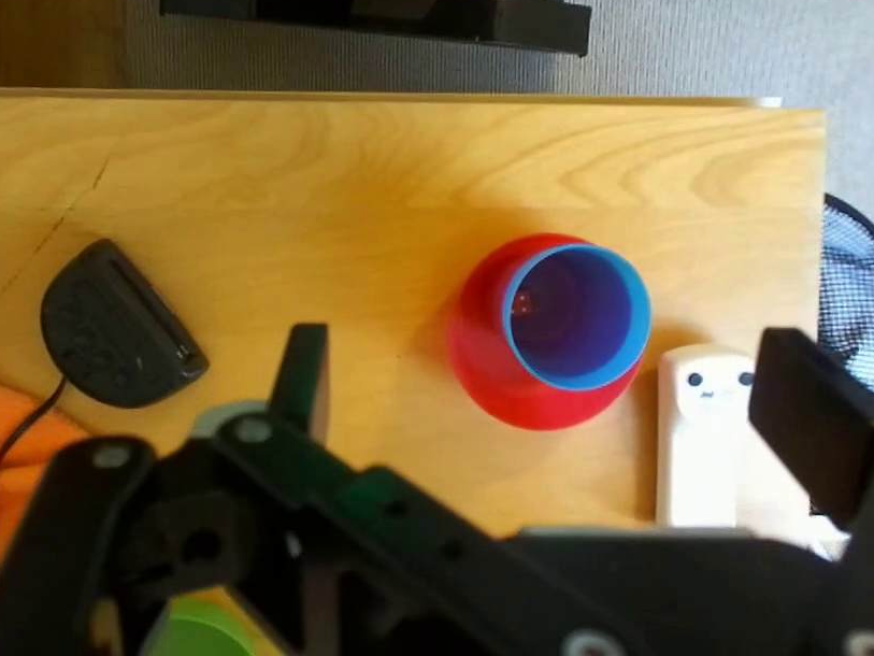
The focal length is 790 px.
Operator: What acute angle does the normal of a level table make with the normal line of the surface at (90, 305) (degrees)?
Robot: 8
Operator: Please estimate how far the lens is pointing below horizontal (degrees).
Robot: 77
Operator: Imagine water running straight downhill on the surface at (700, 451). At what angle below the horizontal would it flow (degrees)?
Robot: 14
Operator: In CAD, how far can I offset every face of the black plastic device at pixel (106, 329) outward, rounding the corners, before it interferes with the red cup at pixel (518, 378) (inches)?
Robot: 5.8
